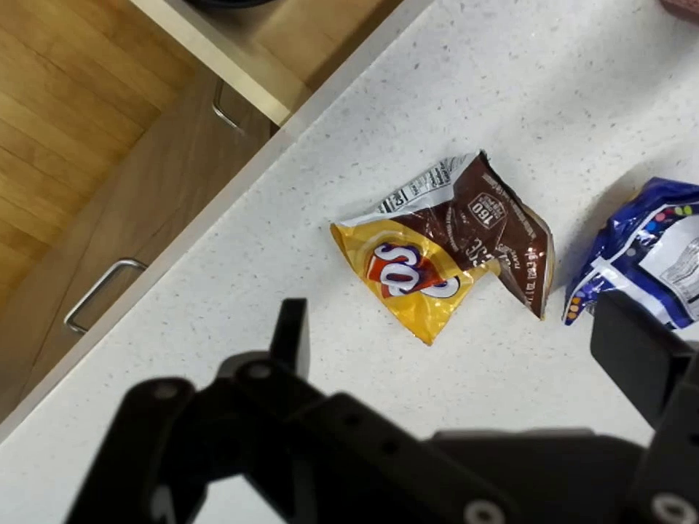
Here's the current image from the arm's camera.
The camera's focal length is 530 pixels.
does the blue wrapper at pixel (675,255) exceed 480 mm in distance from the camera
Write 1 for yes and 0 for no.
0
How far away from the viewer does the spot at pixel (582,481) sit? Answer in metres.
0.086 m
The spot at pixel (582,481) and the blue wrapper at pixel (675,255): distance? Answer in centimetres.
24.5 cm
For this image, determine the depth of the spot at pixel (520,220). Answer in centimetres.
26.2 cm
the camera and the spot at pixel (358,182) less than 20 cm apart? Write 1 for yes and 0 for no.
0
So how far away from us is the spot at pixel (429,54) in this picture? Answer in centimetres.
26.5 cm
